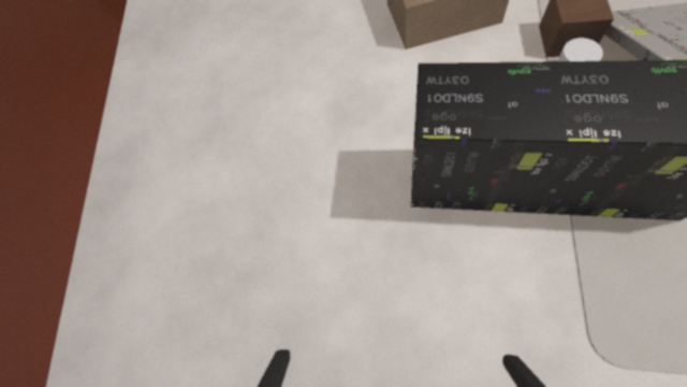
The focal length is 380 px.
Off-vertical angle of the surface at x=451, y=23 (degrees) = 0
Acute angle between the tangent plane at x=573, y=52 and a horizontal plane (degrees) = 0
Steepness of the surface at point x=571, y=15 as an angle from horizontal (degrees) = 0
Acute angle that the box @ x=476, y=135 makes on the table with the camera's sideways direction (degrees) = 6
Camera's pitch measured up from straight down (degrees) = 25
